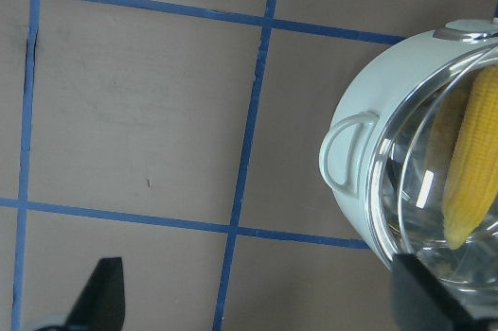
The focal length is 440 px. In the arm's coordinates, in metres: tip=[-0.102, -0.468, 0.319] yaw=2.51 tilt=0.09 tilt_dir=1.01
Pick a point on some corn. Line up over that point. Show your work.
Corn: at (489, 134)
Going straight down, the gripper lands at: (228, 102)
Gap right in the image ≈ 0.230 m
Gap up in the image ≈ -0.014 m
Image right, in the arm's axes = (cos(yaw), sin(yaw)) = (cos(2.51), sin(2.51)) = (-0.807, 0.590)
Image up, in the arm's axes = (-sin(yaw), cos(yaw)) = (-0.590, -0.807)
Move = gap right · image right + gap up · image up = 0.230 · (-0.807, 0.590) + (-0.014) · (-0.590, -0.807) = (-0.177, 0.147) m
Goal = tip + move = (-0.102, -0.468) + (-0.177, 0.147) = (-0.279, -0.321) m
Distance to move = √((-0.177)² + 0.147²) = 0.230 m
Lined up to begin with (within 0.02 m)? 0.230 ≥ 0.02, so no
